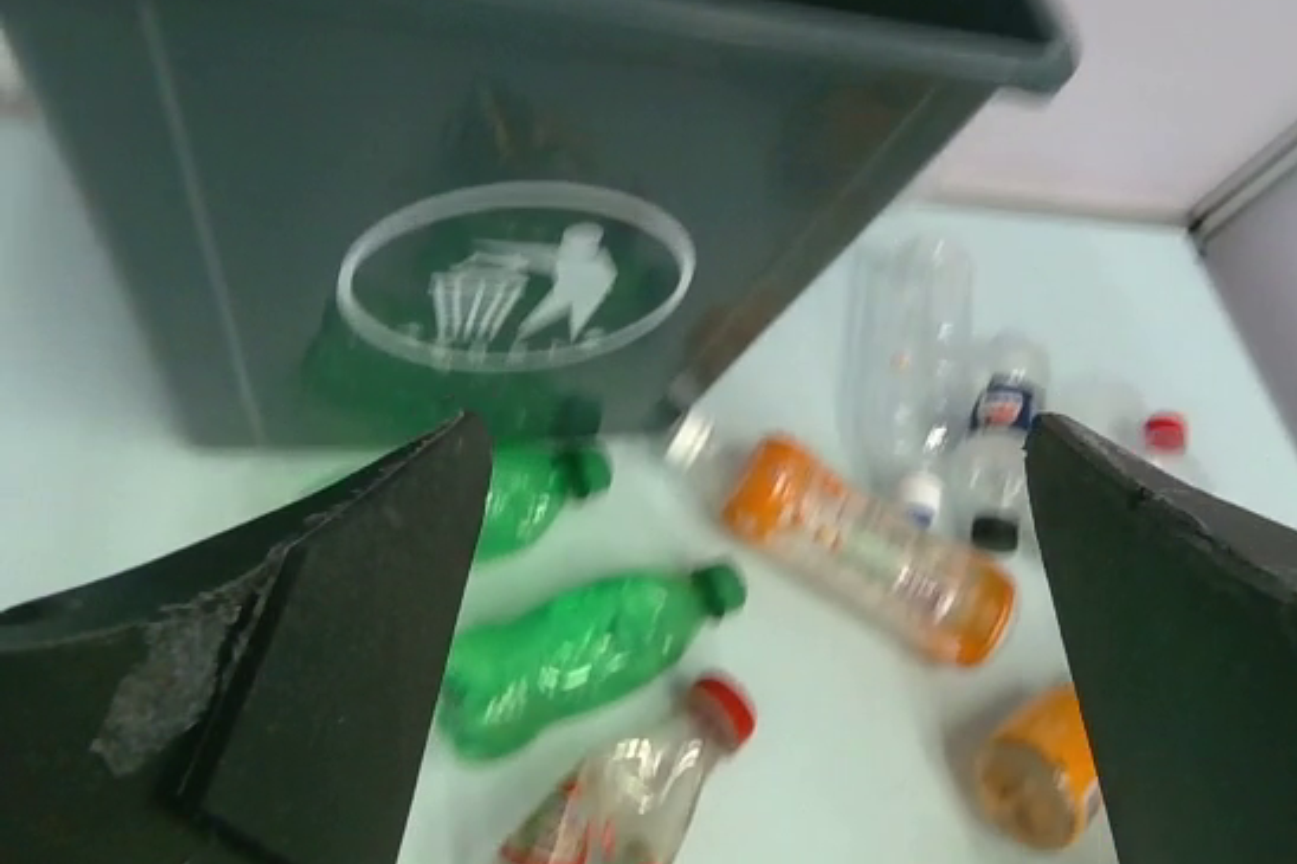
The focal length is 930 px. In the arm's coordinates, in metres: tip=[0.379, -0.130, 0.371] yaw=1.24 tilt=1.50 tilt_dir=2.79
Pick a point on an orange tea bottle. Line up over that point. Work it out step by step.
Orange tea bottle: at (1033, 770)
Spot straight below the gripper: (466, 790)
Error right in the image: about 0.279 m
Error up in the image: about 0.018 m
Image right, in the arm's axes = (cos(yaw), sin(yaw)) = (cos(1.24), sin(1.24)) = (0.325, 0.946)
Image up, in the arm's axes = (-sin(yaw), cos(yaw)) = (-0.946, 0.325)
Move = error right * image right + error up * image up = 0.279 * (0.325, 0.946) + 0.018 * (-0.946, 0.325) = (0.074, 0.270) m
Goal = tip + move = (0.379, -0.130) + (0.074, 0.270) = (0.453, 0.140) m
Distance to move = sqrt(0.074^2 + 0.270^2) = 0.280 m
Lined up already (within 0.02 m)? 0.280 >= 0.02, so no
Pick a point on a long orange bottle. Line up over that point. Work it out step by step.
Long orange bottle: at (924, 583)
Spot straight below the gripper: (466, 790)
Error right in the image: about 0.222 m
Error up in the image: about 0.110 m
Image right, in the arm's axes = (cos(yaw), sin(yaw)) = (cos(1.24), sin(1.24)) = (0.325, 0.946)
Image up, in the arm's axes = (-sin(yaw), cos(yaw)) = (-0.946, 0.325)
Move = error right * image right + error up * image up = 0.222 * (0.325, 0.946) + 0.110 * (-0.946, 0.325) = (-0.032, 0.246) m
Goal = tip + move = (0.379, -0.130) + (-0.032, 0.246) = (0.347, 0.116) m
Distance to move = sqrt((-0.032)^2 + 0.246^2) = 0.248 m
Lined up already (within 0.02 m)? 0.248 >= 0.02, so no
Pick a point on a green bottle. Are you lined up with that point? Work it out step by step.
Green bottle: at (533, 671)
Spot straight below the gripper: (466, 790)
Error right in the image: about 0.016 m
Error up in the image: about 0.043 m
Image right, in the arm's axes = (cos(yaw), sin(yaw)) = (cos(1.24), sin(1.24)) = (0.325, 0.946)
Image up, in the arm's axes = (-sin(yaw), cos(yaw)) = (-0.946, 0.325)
Move = error right * image right + error up * image up = 0.016 * (0.325, 0.946) + 0.043 * (-0.946, 0.325) = (-0.035, 0.029) m
Goal = tip + move = (0.379, -0.130) + (-0.035, 0.029) = (0.344, -0.101) m
Distance to move = sqrt((-0.035)^2 + 0.029^2) = 0.045 m
Lined up (within 0.02 m)? 0.045 >= 0.02, so no
